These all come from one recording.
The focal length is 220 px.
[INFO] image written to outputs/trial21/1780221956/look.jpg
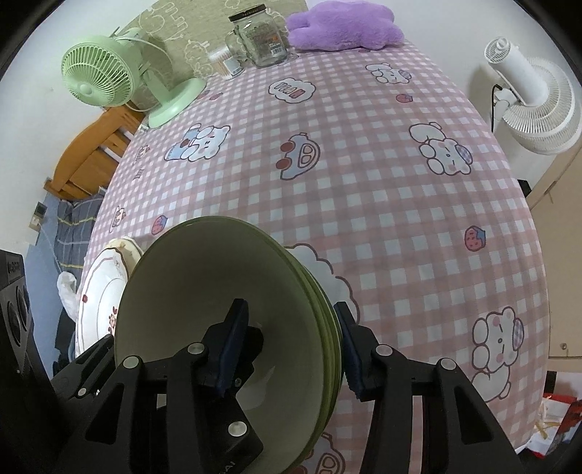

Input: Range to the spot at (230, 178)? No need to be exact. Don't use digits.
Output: Twenty-five centimetres.
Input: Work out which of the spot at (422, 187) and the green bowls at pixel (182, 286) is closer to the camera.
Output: The green bowls at pixel (182, 286).
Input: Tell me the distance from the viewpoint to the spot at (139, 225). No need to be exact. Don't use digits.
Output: Twenty-eight centimetres.
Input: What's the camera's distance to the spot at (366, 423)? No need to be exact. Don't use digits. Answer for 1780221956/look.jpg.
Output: Thirteen centimetres.
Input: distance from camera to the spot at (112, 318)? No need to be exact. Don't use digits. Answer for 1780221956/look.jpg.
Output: Twenty-one centimetres.
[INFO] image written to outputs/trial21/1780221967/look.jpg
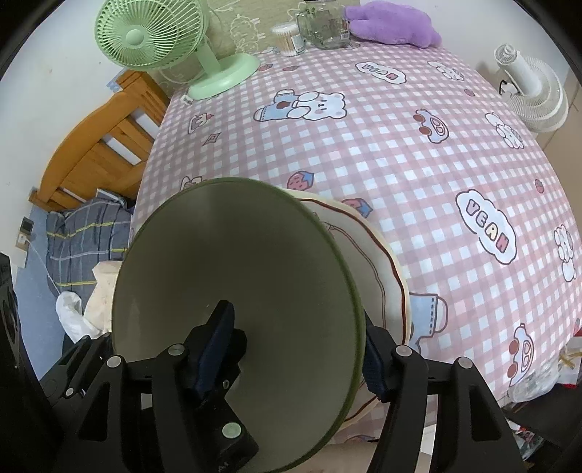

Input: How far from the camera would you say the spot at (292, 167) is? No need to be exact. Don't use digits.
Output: Twenty-four centimetres.
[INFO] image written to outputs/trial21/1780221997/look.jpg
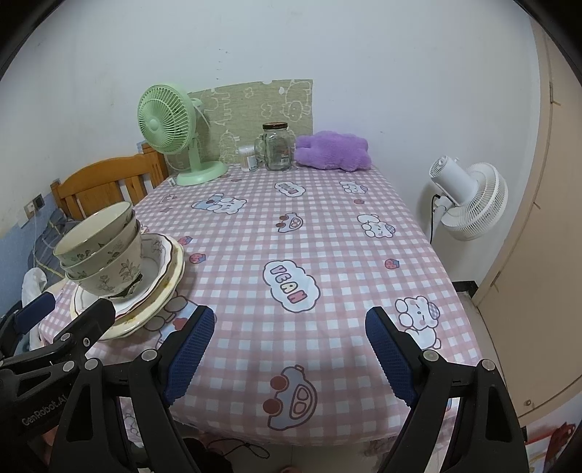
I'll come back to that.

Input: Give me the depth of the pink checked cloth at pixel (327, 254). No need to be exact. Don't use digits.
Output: Thirty-three centimetres.
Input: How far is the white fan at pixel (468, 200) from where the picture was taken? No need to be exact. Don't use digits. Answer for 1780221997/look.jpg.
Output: Fifty-two centimetres.
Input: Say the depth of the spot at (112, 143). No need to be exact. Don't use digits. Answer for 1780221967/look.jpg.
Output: Fifty-three centimetres.
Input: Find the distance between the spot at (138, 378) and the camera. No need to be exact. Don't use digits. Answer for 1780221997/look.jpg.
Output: Five centimetres.
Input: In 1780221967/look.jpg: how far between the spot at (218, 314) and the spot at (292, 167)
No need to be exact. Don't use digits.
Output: Twenty centimetres.
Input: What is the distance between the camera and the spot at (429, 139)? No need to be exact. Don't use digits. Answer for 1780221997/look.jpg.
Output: Sixty-one centimetres.
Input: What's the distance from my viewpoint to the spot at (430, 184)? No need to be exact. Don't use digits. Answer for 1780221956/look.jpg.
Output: Seventeen centimetres.
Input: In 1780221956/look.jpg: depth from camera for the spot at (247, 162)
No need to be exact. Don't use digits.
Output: Twenty-five centimetres.
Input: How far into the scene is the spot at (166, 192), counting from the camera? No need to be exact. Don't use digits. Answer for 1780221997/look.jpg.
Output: Fifty-eight centimetres.
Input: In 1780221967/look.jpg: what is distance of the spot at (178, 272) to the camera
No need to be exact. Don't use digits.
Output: Twelve centimetres.
